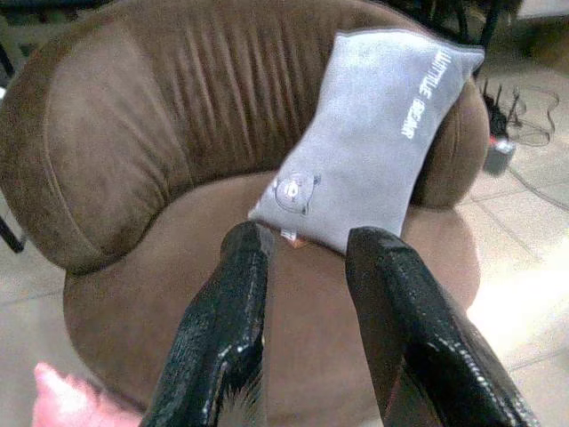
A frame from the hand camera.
Question: Work out how far the grey pillow at pixel (373, 133) is from the camera's viewpoint. I need it in cm.
Answer: 58.4 centimetres

